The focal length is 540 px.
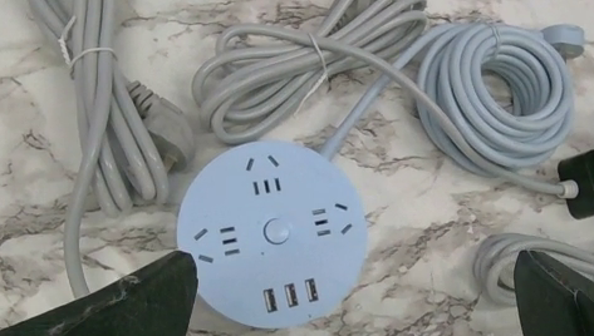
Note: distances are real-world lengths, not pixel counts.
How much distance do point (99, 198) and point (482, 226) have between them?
247 mm

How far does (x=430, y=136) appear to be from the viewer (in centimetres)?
37.6

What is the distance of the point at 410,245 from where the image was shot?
1.182 ft

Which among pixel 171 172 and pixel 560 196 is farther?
pixel 560 196

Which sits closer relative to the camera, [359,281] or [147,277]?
[147,277]

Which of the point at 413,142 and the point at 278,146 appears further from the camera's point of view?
the point at 413,142

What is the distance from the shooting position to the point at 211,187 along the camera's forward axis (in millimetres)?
315

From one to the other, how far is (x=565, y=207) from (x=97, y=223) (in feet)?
1.071

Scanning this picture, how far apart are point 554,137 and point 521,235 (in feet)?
0.235

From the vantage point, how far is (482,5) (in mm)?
424

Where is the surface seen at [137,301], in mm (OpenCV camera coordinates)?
(-32, 28, 116)

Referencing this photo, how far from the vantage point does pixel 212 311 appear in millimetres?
325

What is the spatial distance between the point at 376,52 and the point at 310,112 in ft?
0.195

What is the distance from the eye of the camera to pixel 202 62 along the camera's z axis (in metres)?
0.363

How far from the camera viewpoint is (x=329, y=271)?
0.315 meters

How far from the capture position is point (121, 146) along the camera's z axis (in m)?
0.306

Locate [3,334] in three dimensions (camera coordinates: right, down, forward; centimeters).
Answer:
(-4.8, 2.8, 9.7)
